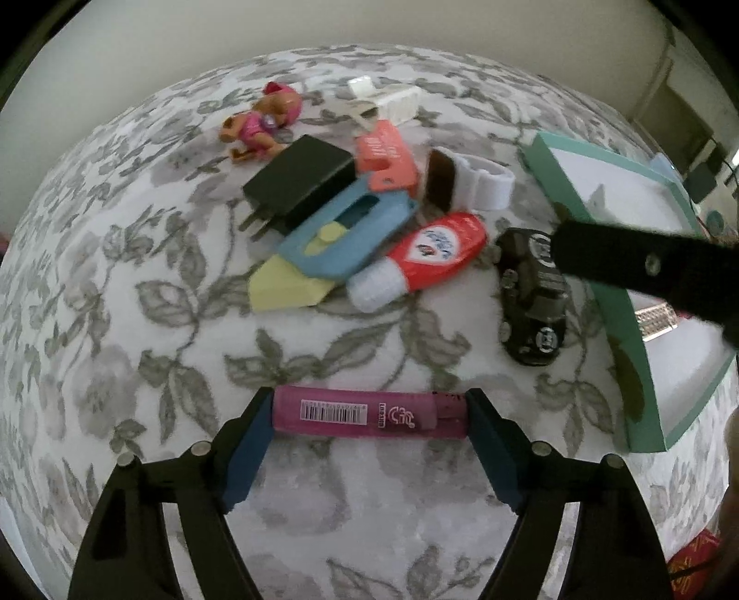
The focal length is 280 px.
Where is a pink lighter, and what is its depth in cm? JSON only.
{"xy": [337, 413], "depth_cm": 10.4}
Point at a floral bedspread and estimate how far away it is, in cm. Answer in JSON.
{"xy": [134, 345], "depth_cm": 12.4}
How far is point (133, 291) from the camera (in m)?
0.135
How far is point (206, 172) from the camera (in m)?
0.164
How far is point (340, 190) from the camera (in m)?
0.140
